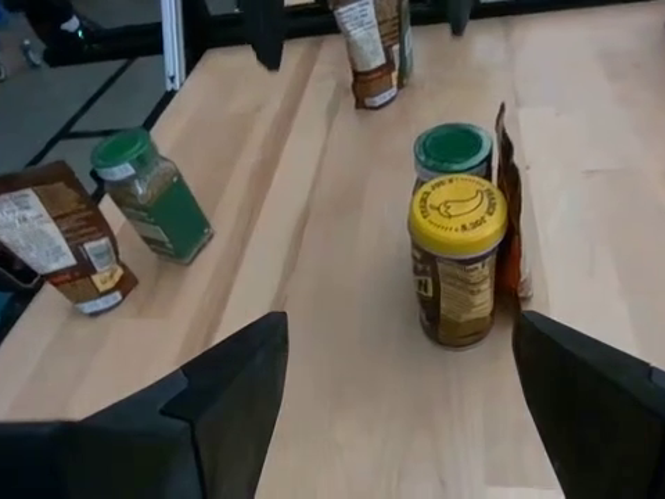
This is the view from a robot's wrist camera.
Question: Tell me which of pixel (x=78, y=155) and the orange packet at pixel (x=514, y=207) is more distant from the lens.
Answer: Pixel (x=78, y=155), it's more distant.

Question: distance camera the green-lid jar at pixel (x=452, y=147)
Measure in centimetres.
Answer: Looks like 25.0 centimetres.

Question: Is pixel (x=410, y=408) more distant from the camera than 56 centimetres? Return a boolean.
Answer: False

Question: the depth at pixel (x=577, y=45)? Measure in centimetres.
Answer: Looks like 48.7 centimetres.

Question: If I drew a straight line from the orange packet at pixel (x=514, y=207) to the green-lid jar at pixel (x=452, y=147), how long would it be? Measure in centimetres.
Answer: 5.3 centimetres or so.

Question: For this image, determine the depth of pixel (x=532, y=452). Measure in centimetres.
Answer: I'd say 23.6 centimetres.

